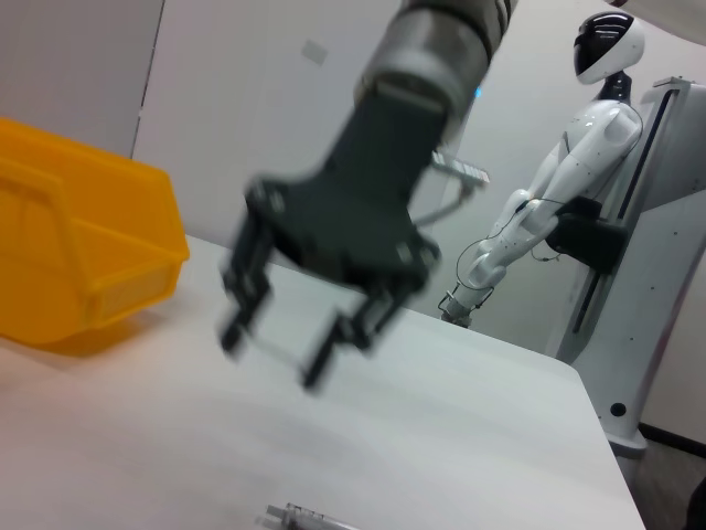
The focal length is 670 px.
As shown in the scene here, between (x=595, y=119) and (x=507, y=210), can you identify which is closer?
(x=595, y=119)

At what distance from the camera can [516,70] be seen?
248.1cm

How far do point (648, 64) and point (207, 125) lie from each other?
2.094 meters

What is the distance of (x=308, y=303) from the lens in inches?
28.64

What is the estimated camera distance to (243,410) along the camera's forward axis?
0.458 metres

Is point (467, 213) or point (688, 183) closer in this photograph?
point (688, 183)

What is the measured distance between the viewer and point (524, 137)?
8.284 ft

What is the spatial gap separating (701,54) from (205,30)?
2.184 metres

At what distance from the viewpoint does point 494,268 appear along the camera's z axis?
1.928 metres

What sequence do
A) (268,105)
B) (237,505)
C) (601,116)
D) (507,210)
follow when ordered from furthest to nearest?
(507,210) → (601,116) → (268,105) → (237,505)

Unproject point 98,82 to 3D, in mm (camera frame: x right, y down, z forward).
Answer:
(-277, -209, 761)

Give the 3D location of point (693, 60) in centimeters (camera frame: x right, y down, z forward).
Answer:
(123.8, -74.4, 241.9)

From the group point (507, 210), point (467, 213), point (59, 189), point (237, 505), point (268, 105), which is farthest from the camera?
point (467, 213)

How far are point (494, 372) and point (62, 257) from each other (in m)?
0.435

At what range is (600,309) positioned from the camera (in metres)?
2.011

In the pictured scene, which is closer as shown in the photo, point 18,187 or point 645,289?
point 18,187

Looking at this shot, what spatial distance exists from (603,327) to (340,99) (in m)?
1.457

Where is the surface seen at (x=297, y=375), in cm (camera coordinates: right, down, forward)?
(-3.9, 8.6, 53.6)

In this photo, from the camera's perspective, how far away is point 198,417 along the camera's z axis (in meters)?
0.431

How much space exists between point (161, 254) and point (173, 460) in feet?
0.680

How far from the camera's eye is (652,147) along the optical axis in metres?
1.900

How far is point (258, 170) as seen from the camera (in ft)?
2.821

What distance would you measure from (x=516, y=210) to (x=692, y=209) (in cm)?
46.9
